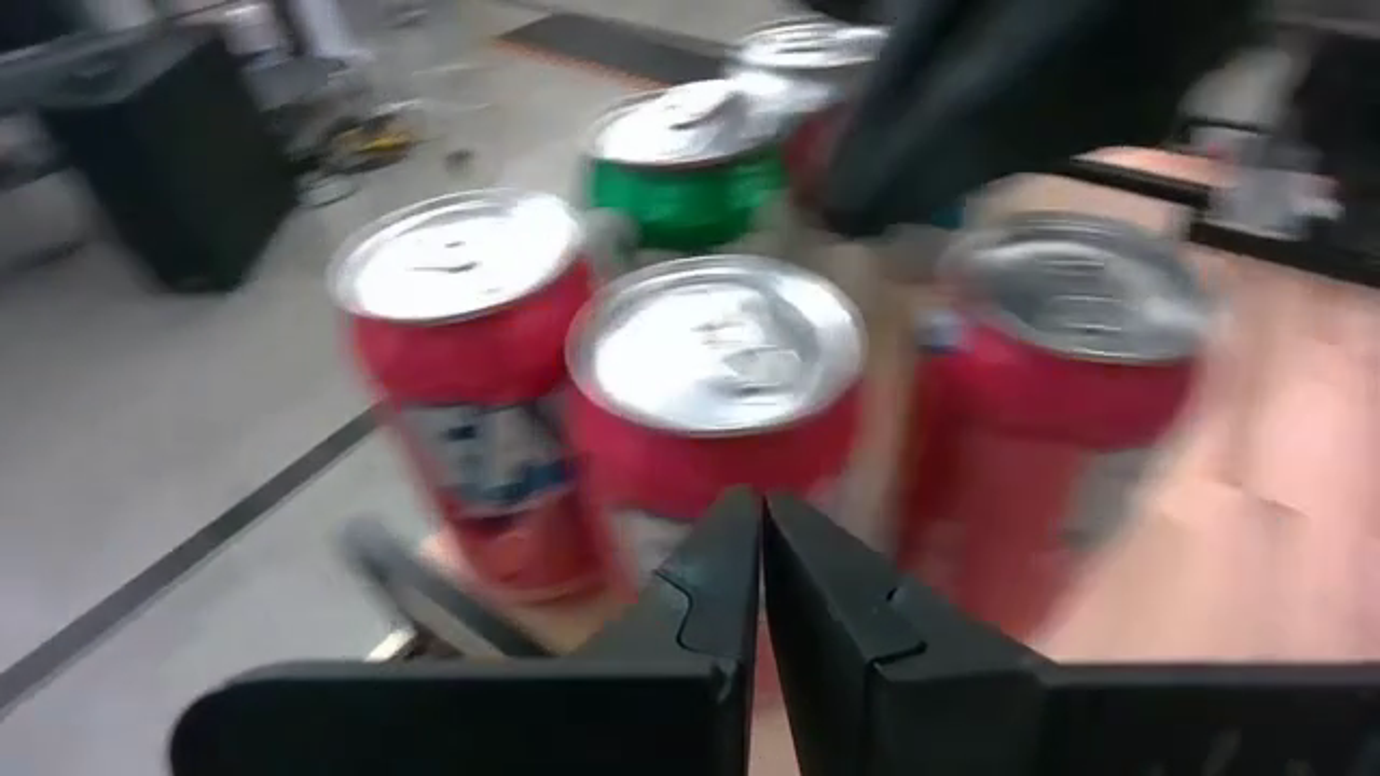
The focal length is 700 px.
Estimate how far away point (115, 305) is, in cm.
198.5
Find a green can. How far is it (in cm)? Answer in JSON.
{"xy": [686, 173], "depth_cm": 19.5}
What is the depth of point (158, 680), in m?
1.22
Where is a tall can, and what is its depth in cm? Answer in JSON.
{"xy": [716, 345], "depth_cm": 13.8}
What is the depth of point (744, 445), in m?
0.13
